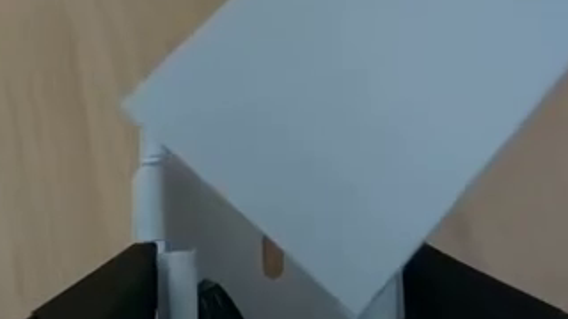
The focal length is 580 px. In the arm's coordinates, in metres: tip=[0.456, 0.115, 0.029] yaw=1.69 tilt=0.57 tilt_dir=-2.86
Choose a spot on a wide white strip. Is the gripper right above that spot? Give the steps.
Wide white strip: pixel (341, 98)
Where the gripper would land: (286, 266)
Offset right in the image ~ 0.010 m
Offset up in the image ~ 0.024 m
Image right, in the arm's axes = (cos(yaw), sin(yaw)) = (cos(1.69), sin(1.69)) = (-0.119, 0.993)
Image up, in the arm's axes = (-sin(yaw), cos(yaw)) = (-0.993, -0.119)
Move = offset right * image right + offset up * image up = 0.010 * (-0.119, 0.993) + 0.024 * (-0.993, -0.119) = (-0.025, 0.007) m
New position = tip + move = (0.456, 0.115) + (-0.025, 0.007) = (0.431, 0.122) m
Length of the move = sqrt((-0.025)**2 + 0.007**2) = 0.026 m
Lined up (within 0.02 m)? 0.026 >= 0.02, so no
